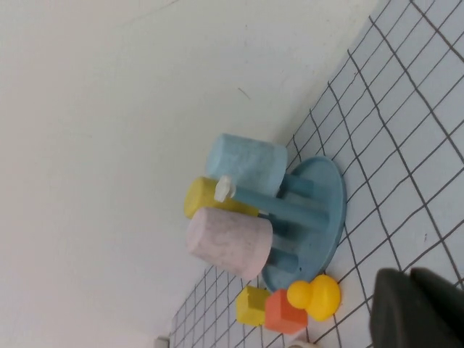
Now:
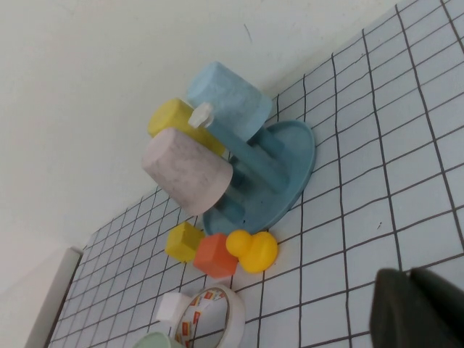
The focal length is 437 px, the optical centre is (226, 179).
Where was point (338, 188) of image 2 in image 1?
[375, 210]
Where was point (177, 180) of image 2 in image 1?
[222, 253]
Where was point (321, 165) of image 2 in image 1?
[353, 192]
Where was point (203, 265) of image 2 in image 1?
[275, 326]
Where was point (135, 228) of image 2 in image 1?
[207, 303]
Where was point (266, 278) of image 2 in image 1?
[338, 321]
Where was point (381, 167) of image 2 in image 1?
[408, 177]
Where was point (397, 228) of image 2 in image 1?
[443, 235]
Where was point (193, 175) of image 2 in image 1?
[235, 244]
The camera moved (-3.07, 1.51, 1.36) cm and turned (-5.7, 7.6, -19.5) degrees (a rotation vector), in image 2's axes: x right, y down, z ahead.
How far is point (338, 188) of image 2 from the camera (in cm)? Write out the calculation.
In image 1: (375, 210)
Lens distortion: small
Without the rotation = (375, 210) rotated by (5.7, -7.6, 19.5) degrees = (302, 203)
Disparity in x = 302 - 338 = -36 px
Pixels from centre = 302 - 226 = 76 px
Depth = (focal length × move right - pixels from centre × move ahead) / disparity = (437 × (-3.07) - 76 × 1.36) / (-36) = (-1341.59 - 103.36) / (-36) = -1444.95 / (-36) = 40.1 cm
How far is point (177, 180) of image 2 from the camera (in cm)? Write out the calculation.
In image 1: (222, 253)
Lens distortion: small
Without the rotation = (222, 253) rotated by (5.7, -7.6, 19.5) degrees = (148, 195)
Disparity in x = 148 - 177 = -29 px
Pixels from centre = 148 - 226 = -78 px
Depth = (focal length × move right - pixels from centre × move ahead) / disparity = (437 × (-3.07) - (-78) × 1.36) / (-29) = (-1341.59 - (-106.08)) / (-29) = -1235.51 / (-29) = 42.6 cm
